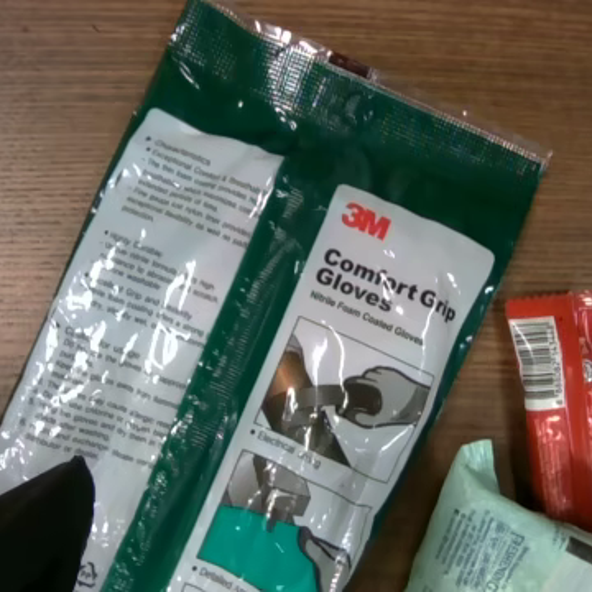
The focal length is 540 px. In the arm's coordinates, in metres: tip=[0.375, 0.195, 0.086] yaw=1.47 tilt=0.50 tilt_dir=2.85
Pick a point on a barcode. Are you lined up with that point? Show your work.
Barcode: at (536, 339)
Going straight down, the gripper lands at: (325, 416)
Error right in the image ≈ 0.074 m
Error up in the image ≈ 0.026 m
Image right, in the arm's axes = (cos(yaw), sin(yaw)) = (cos(1.47), sin(1.47)) = (0.101, 0.995)
Image up, in the arm's axes = (-sin(yaw), cos(yaw)) = (-0.995, 0.101)
Move = error right × image right + error up × image up = 0.074 × (0.101, 0.995) + 0.026 × (-0.995, 0.101) = (-0.018, 0.076) m
Target = tip + move = (0.375, 0.195) + (-0.018, 0.076) = (0.357, 0.271) m
Length of the move = √((-0.018)² + 0.076²) = 0.078 m
Lined up (within 0.02 m)? 0.078 ≥ 0.02, so no
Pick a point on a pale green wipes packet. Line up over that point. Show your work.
Pale green wipes packet: at (495, 548)
Going straight down, the gripper lands at: (325, 416)
Error right in the image ≈ 0.050 m
Error up in the image ≈ -0.036 m
Image right, in the arm's axes = (cos(yaw), sin(yaw)) = (cos(1.47), sin(1.47)) = (0.101, 0.995)
Image up, in the arm's axes = (-sin(yaw), cos(yaw)) = (-0.995, 0.101)
Move = error right × image right + error up × image up = 0.050 × (0.101, 0.995) + (-0.036) × (-0.995, 0.101) = (0.041, 0.046) m
Target = tip + move = (0.375, 0.195) + (0.041, 0.046) = (0.416, 0.241) m
Length of the move = √(0.041² + 0.046²) = 0.062 m
Lined up before moving (within 0.02 m)? 0.062 ≥ 0.02, so no
